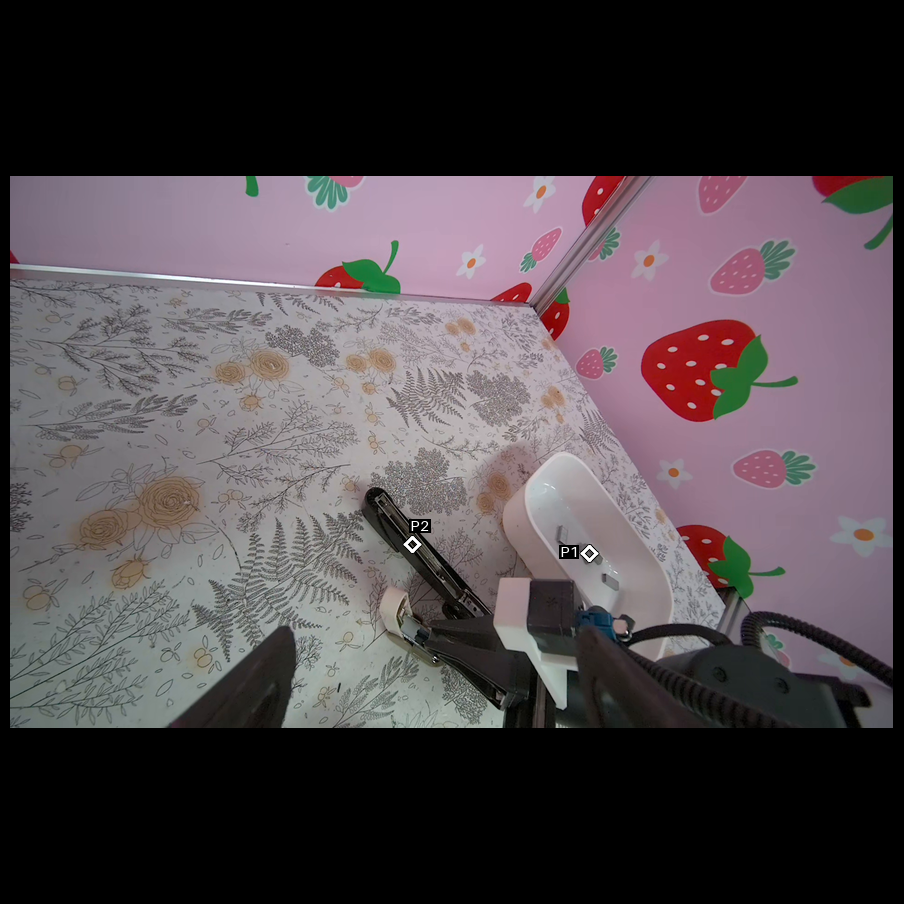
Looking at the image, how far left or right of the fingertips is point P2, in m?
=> 0.025 left
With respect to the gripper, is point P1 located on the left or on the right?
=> right
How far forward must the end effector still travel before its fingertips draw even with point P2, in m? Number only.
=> 0.191
